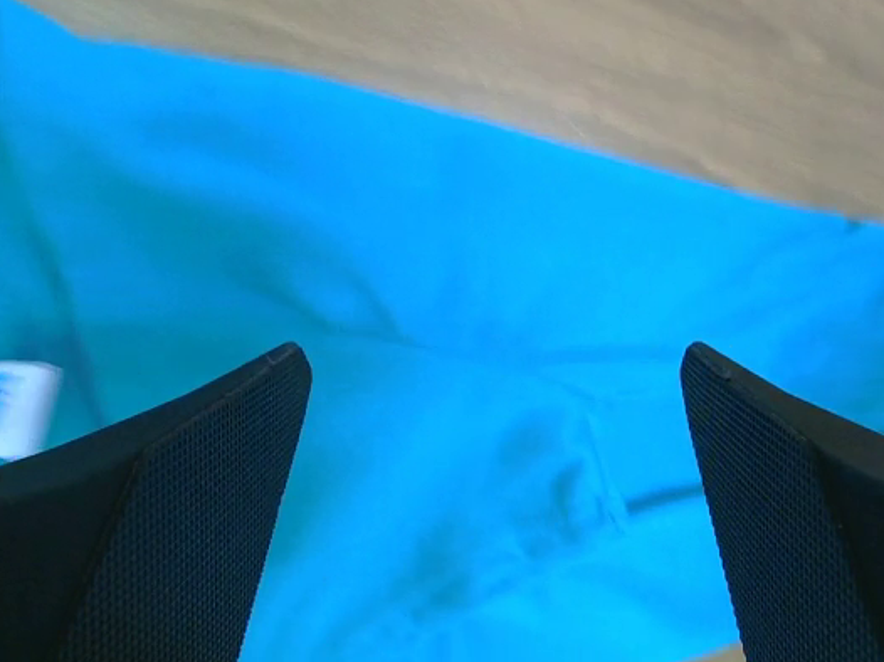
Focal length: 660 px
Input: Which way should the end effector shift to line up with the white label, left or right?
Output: left
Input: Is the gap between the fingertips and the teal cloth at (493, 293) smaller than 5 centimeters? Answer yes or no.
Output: no
